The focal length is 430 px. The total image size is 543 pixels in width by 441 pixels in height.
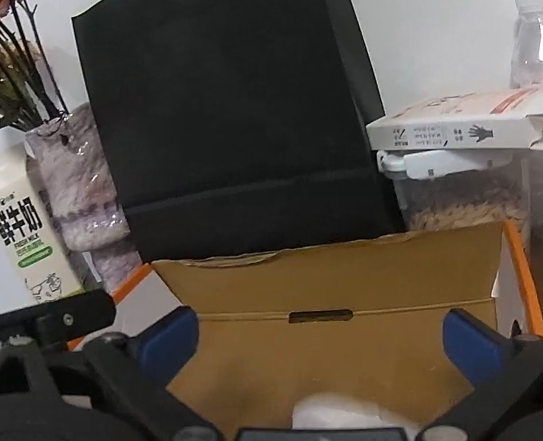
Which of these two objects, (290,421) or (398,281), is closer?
(290,421)

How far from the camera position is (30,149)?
45.5 cm

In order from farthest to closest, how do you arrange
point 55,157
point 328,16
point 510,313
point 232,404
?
point 55,157
point 232,404
point 328,16
point 510,313

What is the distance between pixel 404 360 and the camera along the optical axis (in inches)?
11.12

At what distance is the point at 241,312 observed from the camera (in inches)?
15.55

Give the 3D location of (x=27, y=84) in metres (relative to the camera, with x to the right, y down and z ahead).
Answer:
(-0.281, -0.149, 0.407)

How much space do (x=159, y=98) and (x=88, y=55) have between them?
0.312ft

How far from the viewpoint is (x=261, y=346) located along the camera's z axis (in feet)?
1.148

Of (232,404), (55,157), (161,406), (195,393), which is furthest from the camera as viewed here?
(55,157)

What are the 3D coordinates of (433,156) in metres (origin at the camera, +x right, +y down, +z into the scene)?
(0.111, -0.044, 0.276)

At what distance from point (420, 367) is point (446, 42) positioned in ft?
0.918

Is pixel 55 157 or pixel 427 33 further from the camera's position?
pixel 55 157

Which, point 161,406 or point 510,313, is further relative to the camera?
point 510,313

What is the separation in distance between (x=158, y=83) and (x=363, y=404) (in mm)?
295

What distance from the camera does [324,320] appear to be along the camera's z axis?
0.354 meters

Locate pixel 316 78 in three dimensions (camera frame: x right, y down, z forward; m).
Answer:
(0.030, -0.098, 0.280)

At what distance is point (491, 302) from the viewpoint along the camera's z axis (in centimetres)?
29.2

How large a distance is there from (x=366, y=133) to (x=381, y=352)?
0.160m

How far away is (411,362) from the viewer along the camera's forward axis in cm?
27.8

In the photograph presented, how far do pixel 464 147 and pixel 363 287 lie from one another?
138mm

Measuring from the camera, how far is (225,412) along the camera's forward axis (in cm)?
29.1

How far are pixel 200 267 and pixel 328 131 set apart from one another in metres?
0.176

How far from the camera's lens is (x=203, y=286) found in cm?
39.7
